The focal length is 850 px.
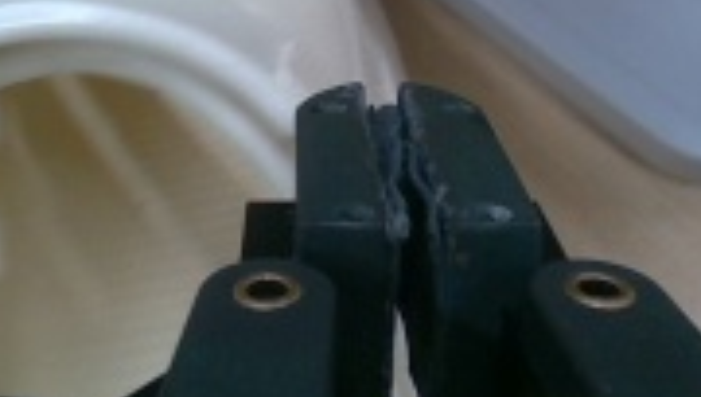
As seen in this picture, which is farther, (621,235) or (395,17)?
(395,17)

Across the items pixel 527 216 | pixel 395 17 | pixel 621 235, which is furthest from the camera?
pixel 395 17

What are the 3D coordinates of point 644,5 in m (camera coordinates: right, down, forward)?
(0.074, -0.049, 0.212)

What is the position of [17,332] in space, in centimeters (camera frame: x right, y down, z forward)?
(-8.0, 3.2, 20.3)

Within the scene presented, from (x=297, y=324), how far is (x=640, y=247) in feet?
0.488

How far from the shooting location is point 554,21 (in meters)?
0.214

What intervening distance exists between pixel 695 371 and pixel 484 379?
22mm

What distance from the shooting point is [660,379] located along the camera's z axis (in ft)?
0.210

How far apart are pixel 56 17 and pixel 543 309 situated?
8.9 centimetres

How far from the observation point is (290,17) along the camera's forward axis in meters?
0.170

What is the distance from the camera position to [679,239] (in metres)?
0.199

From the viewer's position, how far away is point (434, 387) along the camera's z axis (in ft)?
0.269

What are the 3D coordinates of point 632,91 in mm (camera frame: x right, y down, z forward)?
(67, -26, 203)

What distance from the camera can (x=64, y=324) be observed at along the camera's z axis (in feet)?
0.686

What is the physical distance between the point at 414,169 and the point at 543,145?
129 millimetres

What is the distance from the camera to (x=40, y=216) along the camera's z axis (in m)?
0.216

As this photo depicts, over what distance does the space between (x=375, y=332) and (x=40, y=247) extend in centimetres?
15.6

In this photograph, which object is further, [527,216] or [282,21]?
[282,21]

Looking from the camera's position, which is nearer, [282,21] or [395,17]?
[282,21]

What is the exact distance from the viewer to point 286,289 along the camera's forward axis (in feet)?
0.242

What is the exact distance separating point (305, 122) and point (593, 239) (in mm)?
122

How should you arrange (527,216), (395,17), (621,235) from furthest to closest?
(395,17)
(621,235)
(527,216)

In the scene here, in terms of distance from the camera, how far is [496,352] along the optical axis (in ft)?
0.265
